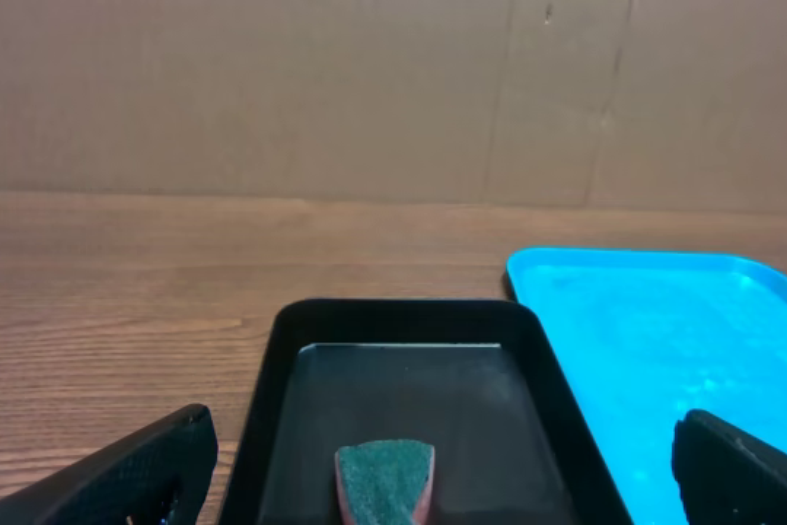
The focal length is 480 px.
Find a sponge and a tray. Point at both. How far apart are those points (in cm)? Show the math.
Sponge: pixel (384, 468), depth: about 24.3 cm
Tray: pixel (685, 330), depth: about 41.9 cm
Offset across the image: about 24.9 cm
Depth offset = 41.9 - 24.3 = 17.6 cm
Total distance = sqrt(offset across the image^2 + depth offset^2) = sqrt(24.9^2 + 17.6^2) = 30.5 cm
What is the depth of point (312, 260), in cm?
46.8
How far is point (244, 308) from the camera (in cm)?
39.3
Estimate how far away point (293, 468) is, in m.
0.268
